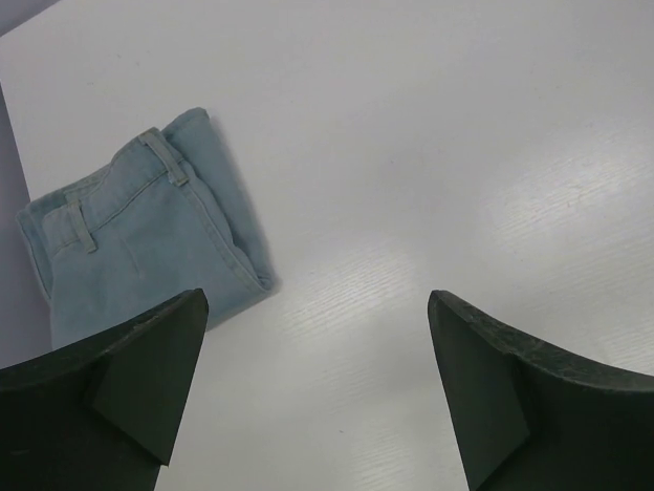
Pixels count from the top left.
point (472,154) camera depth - 0.37 metres.
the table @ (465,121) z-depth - 0.38 metres.
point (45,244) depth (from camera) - 0.45 metres.
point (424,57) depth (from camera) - 0.40 metres.
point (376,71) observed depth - 0.40 metres.
